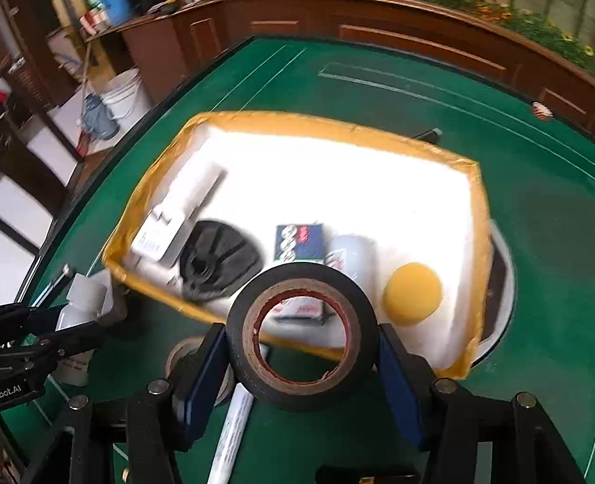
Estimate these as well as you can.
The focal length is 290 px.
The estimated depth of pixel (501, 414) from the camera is 59 mm.
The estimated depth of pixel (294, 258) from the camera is 199 mm.
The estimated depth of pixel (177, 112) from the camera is 380 mm.
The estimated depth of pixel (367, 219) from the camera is 242 mm.
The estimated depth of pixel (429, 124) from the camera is 321 mm.
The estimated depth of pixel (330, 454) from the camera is 163 mm.
